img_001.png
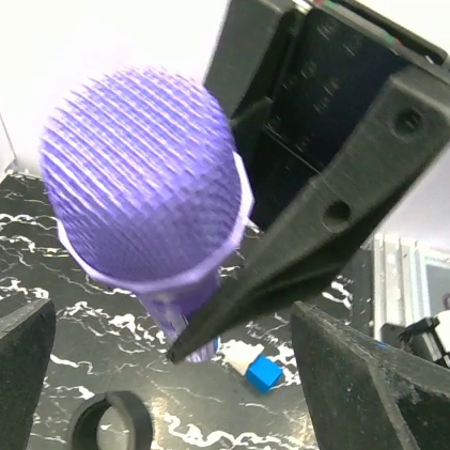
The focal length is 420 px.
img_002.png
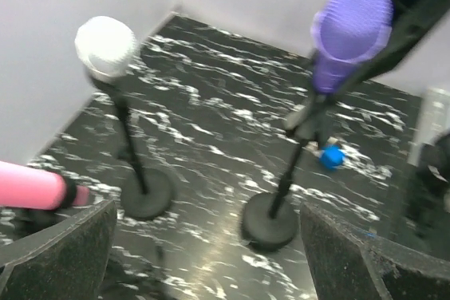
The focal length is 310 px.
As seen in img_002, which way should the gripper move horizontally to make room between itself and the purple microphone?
left
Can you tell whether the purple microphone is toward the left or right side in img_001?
left
